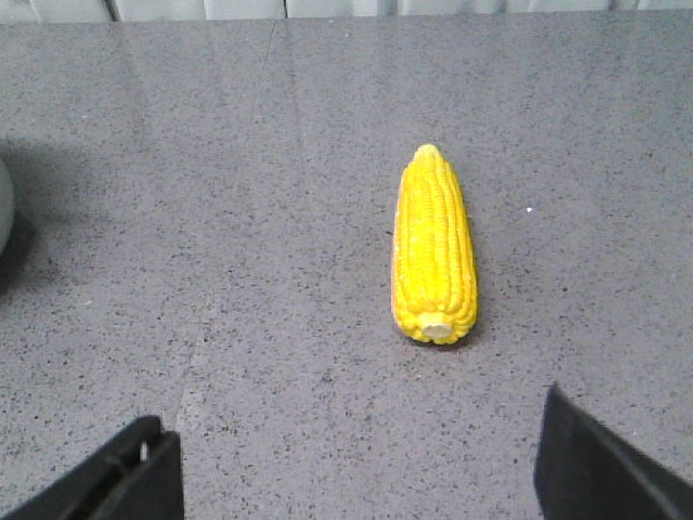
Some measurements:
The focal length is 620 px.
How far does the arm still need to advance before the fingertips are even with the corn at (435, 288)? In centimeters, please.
approx. 23.4 cm

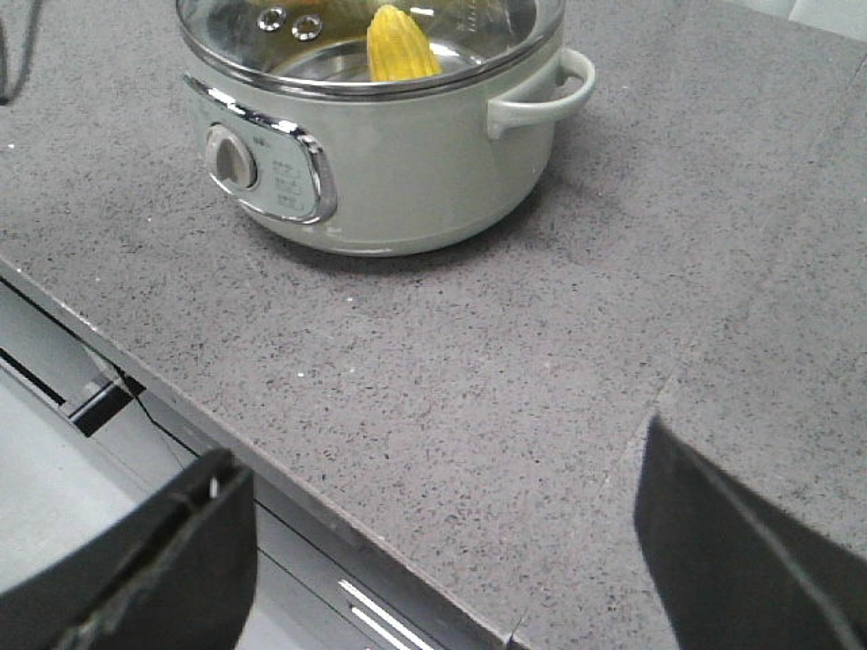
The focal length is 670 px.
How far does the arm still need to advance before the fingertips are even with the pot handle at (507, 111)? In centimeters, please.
approx. 27.6 cm

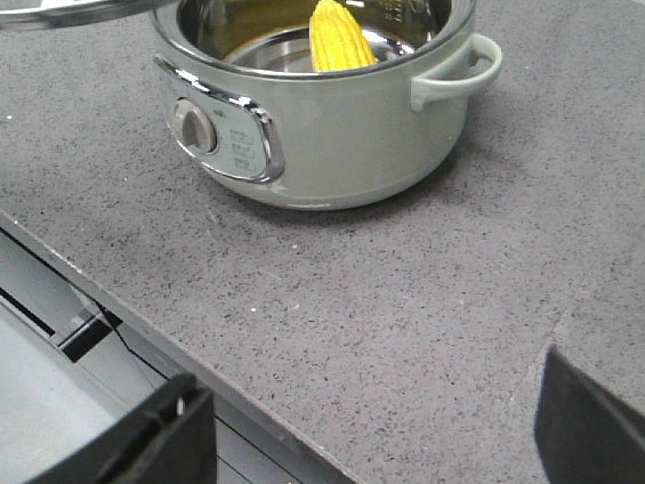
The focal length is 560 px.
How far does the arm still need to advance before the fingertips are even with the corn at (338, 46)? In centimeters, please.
approx. 36.8 cm

